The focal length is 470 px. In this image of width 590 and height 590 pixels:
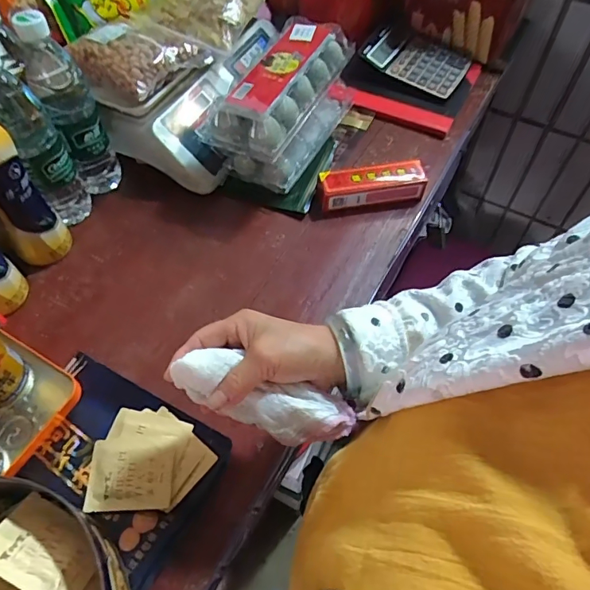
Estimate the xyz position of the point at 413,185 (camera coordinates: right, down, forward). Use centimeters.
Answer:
(14.0, -12.9, 55.5)

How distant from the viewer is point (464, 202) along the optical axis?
0.94m

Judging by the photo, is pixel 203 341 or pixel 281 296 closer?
pixel 203 341

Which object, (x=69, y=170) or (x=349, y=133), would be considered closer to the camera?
(x=69, y=170)

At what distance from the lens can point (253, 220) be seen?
57.6 centimetres

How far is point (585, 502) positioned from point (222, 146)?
46.6cm

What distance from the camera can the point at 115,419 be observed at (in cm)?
44.6

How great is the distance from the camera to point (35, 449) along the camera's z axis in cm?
43.8

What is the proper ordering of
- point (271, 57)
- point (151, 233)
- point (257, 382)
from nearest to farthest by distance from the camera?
point (257, 382), point (271, 57), point (151, 233)

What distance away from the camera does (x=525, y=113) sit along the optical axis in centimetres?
80.1

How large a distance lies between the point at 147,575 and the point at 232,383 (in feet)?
0.61

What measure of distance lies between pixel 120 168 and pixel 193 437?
0.36m

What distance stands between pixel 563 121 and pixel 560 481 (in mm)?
835

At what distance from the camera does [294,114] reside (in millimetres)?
514

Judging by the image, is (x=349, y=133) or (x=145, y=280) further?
(x=349, y=133)

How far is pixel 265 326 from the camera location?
348mm

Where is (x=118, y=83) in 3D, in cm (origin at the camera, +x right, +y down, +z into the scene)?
(-19.6, -23.6, 52.3)

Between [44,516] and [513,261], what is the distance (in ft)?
1.38

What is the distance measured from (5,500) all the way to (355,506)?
1.034 ft

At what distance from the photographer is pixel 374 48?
1.954ft

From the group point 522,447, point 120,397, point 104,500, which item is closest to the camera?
point 522,447

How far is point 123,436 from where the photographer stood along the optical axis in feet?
1.41

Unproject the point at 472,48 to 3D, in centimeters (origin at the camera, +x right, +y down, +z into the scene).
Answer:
(23.5, -32.6, 62.0)
